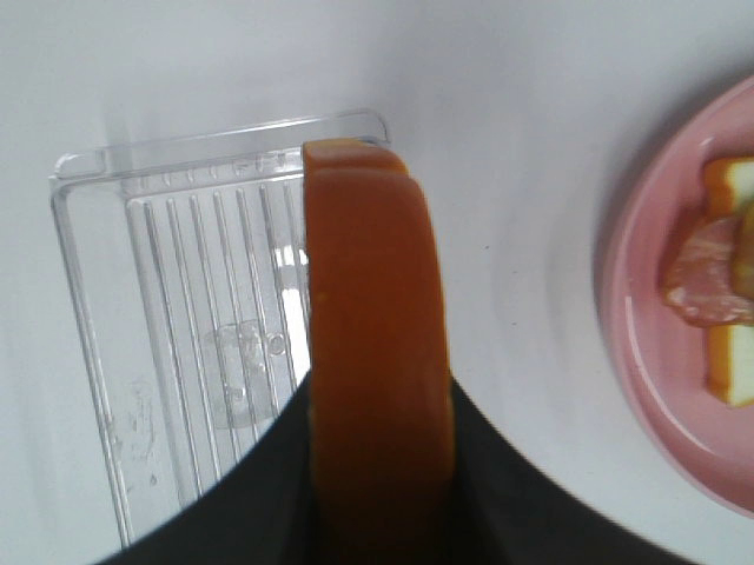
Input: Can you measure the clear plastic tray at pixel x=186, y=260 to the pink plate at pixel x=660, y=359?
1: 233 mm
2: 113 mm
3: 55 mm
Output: 1
